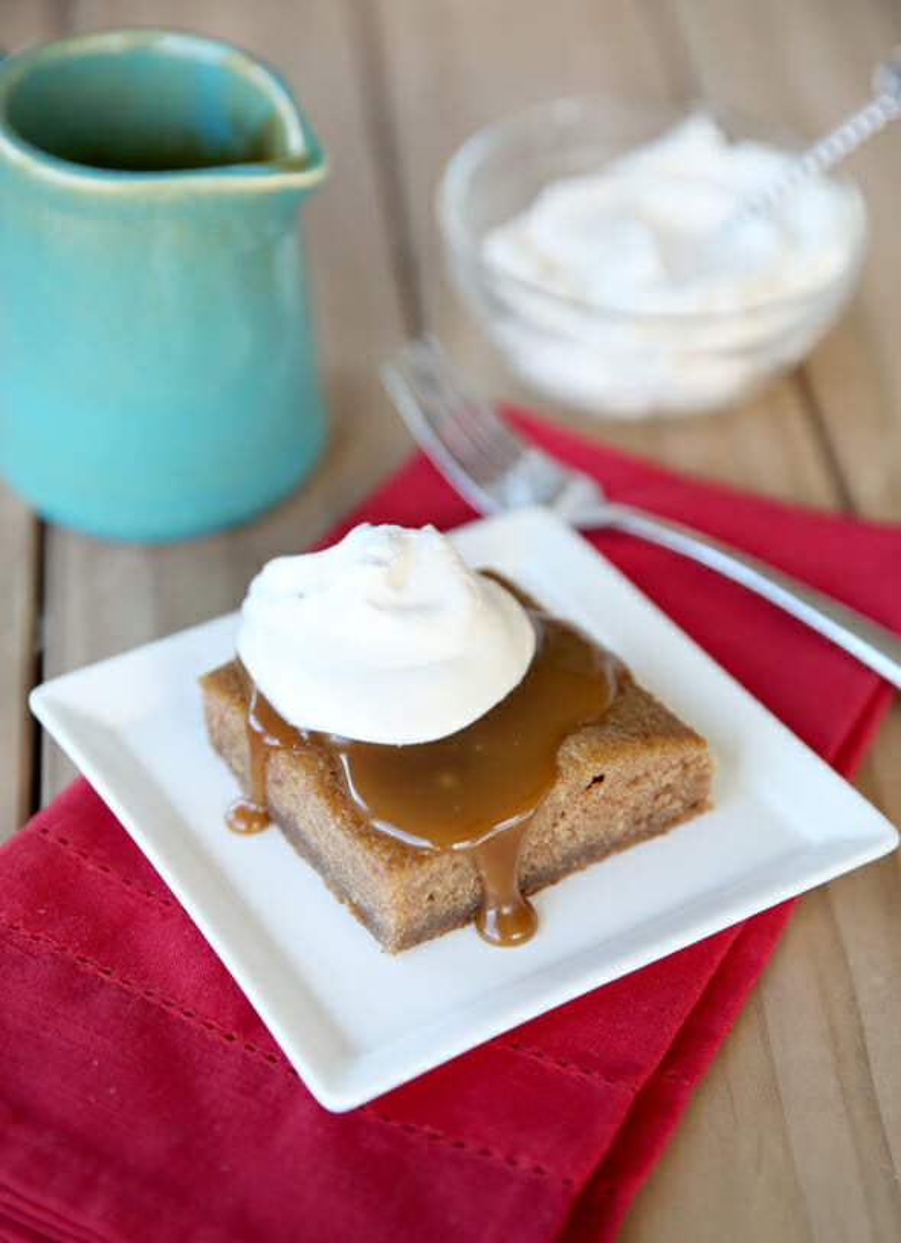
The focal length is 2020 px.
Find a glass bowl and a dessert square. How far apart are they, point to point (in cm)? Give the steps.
Glass bowl: at (597, 329), depth ~ 45.6 cm
Dessert square: at (448, 886), depth ~ 34.9 cm
Offset in the image plane ~ 11.7 cm
Depth offset = 45.6 - 34.9 = 10.7 cm
Straight-line distance = sqrt(offset in the image plane**2 + depth offset**2) = sqrt(11.7**2 + 10.7**2) = 15.9 cm
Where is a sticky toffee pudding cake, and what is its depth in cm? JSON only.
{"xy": [466, 791], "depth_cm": 34.9}
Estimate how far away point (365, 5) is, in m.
0.615
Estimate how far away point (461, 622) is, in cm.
35.4
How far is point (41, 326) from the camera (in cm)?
40.7
